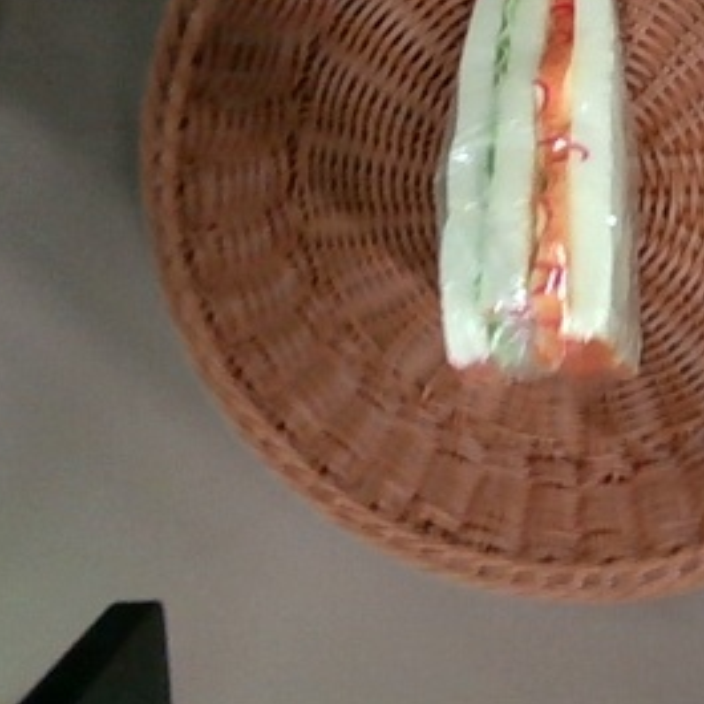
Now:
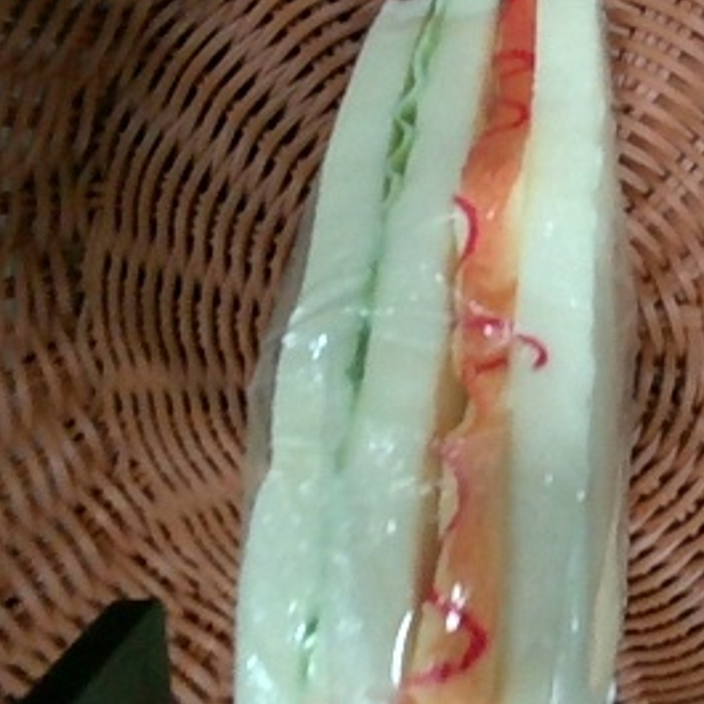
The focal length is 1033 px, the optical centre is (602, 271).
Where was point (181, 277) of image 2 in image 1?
[359, 158]
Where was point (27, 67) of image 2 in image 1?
[272, 29]
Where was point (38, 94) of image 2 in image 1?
[276, 46]
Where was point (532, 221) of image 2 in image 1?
[577, 91]
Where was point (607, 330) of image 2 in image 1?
[619, 147]
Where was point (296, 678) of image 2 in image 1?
[473, 301]
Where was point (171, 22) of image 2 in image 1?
out of view
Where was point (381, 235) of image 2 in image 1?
[496, 102]
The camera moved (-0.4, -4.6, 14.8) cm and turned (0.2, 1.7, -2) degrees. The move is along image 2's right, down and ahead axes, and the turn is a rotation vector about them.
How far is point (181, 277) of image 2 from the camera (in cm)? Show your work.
In image 1: (359, 158)
Lens distortion: small
With the camera's turn undone = (359, 158) rotated by (-0.2, -1.7, 2) degrees = (331, 152)
Parallax in x = 331 − 181 = 150 px
Pixels from centre = 331 − 602 = -271 px
Depth = (focal length × move right − pixels from centre × move ahead) ÷ parallax = (1033 × (-0.4) − (-271) × 14.8) ÷ 150 = (-413.2 − (-4010.8)) ÷ 150 = 3597.6 ÷ 150 = 24.0 cm
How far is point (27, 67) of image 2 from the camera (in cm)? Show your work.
In image 1: (272, 29)
Lens distortion: small
With the camera's turn undone = (272, 29) rotated by (-0.2, -1.7, 2) degrees = (247, 18)
Parallax in x = 247 − 27 = 220 px
Pixels from centre = 247 − 602 = -355 px
Depth = (focal length × move right − pixels from centre × move ahead) ÷ parallax = (1033 × (-0.4) − (-355) × 14.8) ÷ 220 = (-413.2 − (-5254)) ÷ 220 = 4840.8 ÷ 220 = 22.0 cm
